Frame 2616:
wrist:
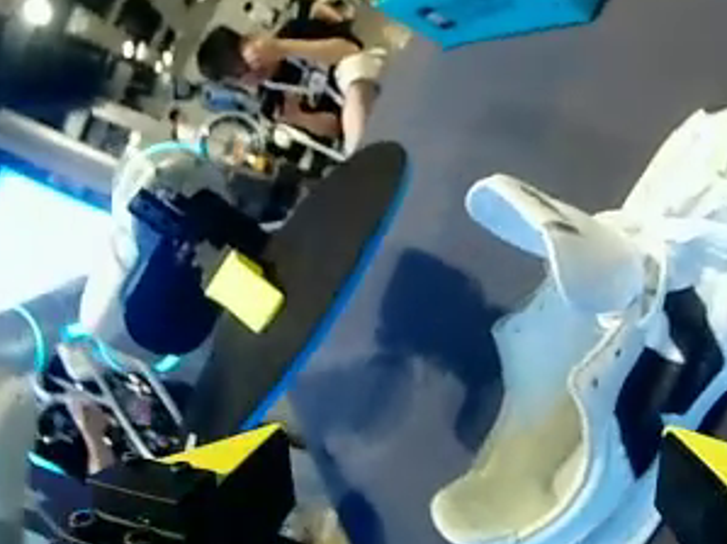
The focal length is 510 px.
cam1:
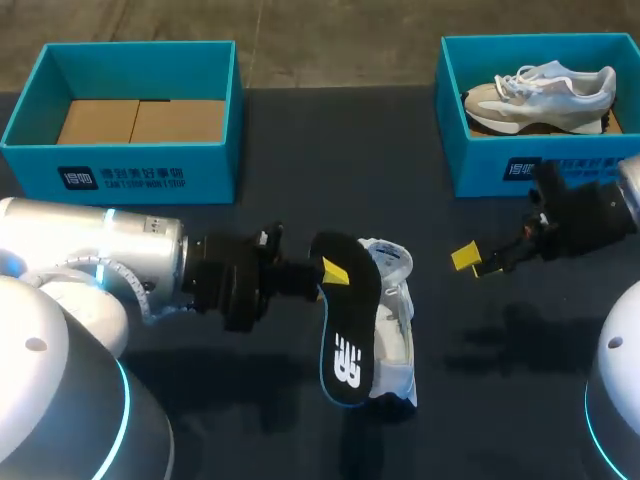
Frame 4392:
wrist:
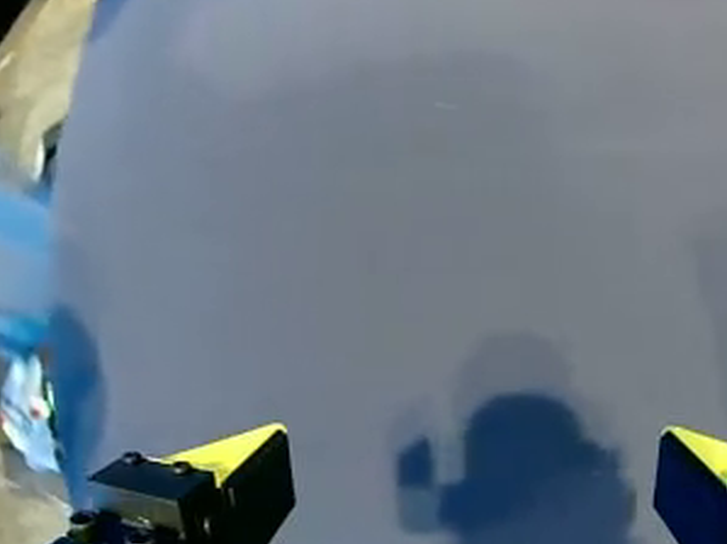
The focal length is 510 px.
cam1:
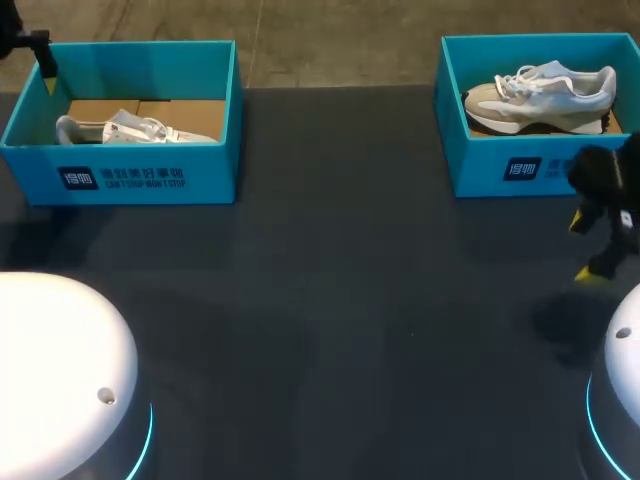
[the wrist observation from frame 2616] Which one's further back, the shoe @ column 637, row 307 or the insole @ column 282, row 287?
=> insole
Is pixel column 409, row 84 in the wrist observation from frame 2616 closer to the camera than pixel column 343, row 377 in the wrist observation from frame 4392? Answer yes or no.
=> no
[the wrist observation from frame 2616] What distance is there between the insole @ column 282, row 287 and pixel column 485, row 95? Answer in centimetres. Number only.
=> 45.0
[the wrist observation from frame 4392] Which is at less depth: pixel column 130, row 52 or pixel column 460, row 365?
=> pixel column 460, row 365
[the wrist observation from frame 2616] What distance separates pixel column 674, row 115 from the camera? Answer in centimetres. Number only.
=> 31.9
